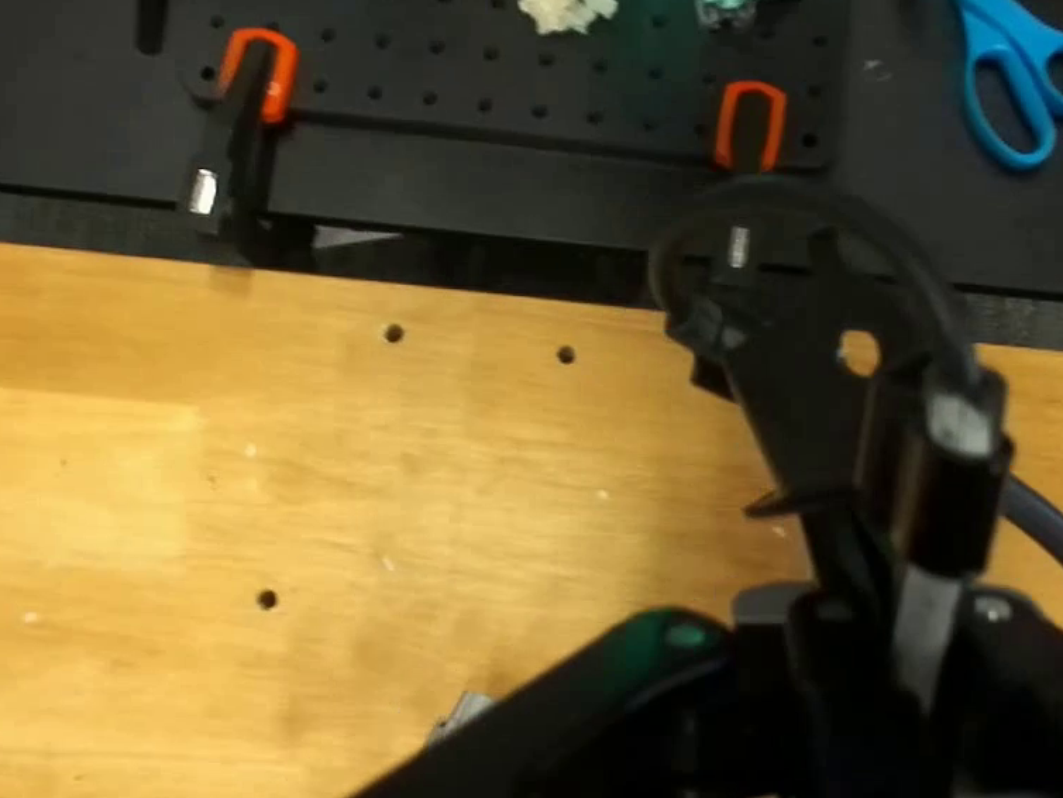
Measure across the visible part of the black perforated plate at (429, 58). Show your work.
Real size ~ 31.3 cm
Edges: (179, 69), (840, 69)
Apparent size = 840 - 179 = 661 px
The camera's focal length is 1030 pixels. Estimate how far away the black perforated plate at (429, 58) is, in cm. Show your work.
Distance = focal length * real size / apparent size = 1030 * 31.3 / 661 = 48.8 cm
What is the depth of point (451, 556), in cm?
47.9
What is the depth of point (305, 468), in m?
0.483
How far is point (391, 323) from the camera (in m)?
0.492
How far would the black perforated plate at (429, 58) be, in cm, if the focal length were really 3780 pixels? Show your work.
Distance = focal length * real size / apparent size = 3780 * 31.3 / 661 = 179.0 cm
